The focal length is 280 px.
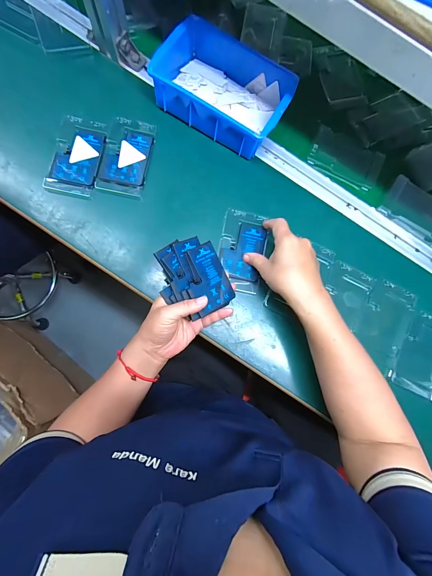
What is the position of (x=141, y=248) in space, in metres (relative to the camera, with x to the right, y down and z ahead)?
(-0.115, -0.061, 0.424)

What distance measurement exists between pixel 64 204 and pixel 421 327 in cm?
58.9

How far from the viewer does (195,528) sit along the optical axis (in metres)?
0.17

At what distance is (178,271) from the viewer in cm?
37.4

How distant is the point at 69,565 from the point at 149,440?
0.10m

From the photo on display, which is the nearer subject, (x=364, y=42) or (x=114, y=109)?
(x=364, y=42)

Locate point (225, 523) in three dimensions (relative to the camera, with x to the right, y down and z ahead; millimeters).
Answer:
(6, 155, 182)

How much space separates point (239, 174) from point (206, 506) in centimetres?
43.4

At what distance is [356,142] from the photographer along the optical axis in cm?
48.4

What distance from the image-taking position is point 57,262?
3.339ft

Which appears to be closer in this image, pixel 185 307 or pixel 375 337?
pixel 185 307

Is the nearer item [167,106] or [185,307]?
[185,307]

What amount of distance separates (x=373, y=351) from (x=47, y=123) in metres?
0.66

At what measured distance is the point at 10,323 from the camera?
0.90 m

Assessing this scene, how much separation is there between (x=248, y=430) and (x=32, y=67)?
25.58 inches

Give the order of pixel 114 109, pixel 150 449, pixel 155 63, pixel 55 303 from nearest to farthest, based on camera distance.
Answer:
pixel 150 449, pixel 155 63, pixel 114 109, pixel 55 303

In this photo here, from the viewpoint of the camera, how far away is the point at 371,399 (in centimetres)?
32.9

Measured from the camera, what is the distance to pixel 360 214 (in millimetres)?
475

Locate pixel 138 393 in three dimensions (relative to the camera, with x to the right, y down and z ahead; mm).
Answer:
(-106, 144, 377)

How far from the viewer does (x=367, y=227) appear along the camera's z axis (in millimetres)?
477

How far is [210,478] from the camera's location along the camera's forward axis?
227mm

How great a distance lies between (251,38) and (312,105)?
0.534ft

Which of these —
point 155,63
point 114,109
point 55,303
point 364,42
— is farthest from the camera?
point 55,303
